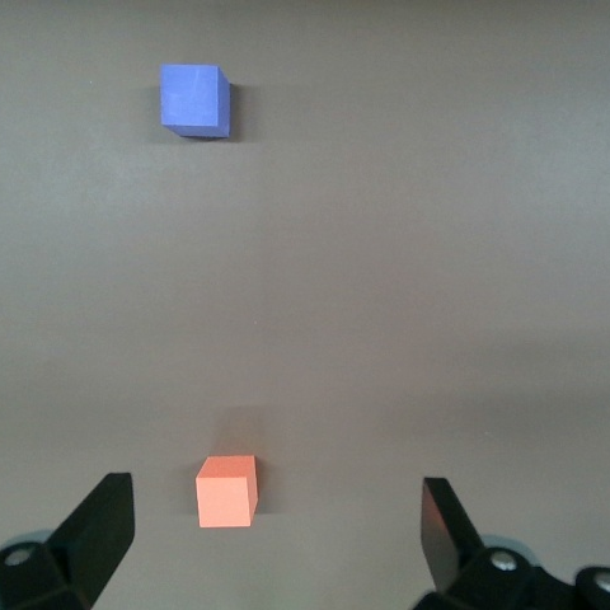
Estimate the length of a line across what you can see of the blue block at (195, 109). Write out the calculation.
Actual span ~ 7.1 cm
Endpoints: (195, 65), (195, 136)
Apparent span = 136 - 65 = 71 px
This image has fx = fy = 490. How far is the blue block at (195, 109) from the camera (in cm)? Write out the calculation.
Distance = focal length * actual span / apparent span = 490 * 7.1 / 71 = 49.0 cm
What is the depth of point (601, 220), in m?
0.573
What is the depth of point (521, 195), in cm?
57.1
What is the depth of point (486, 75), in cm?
55.1
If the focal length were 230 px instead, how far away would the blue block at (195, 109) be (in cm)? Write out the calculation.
Distance = focal length * actual span / apparent span = 230 * 7.1 / 71 = 23.0 cm
